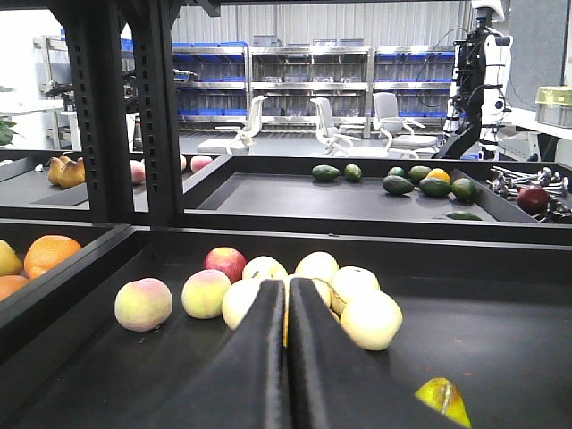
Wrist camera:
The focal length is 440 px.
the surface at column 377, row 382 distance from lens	0.072 m
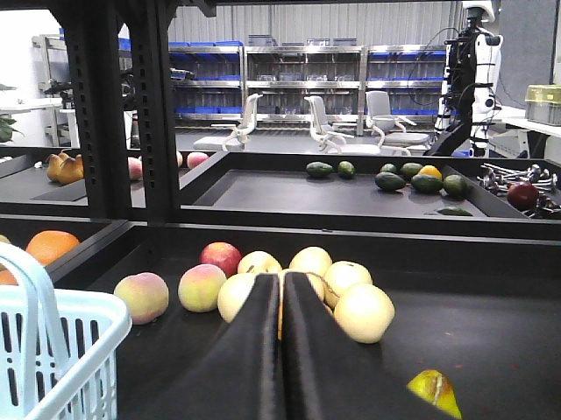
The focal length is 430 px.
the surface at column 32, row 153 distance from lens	1.757 m
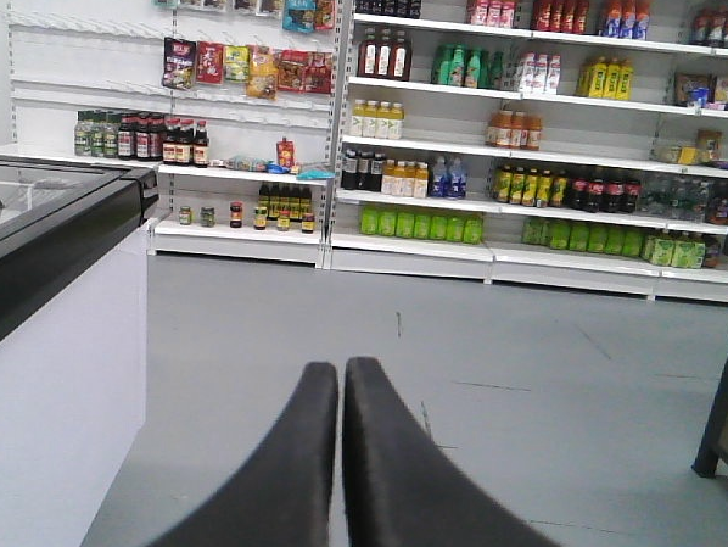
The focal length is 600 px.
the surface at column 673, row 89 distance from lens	3.258 m
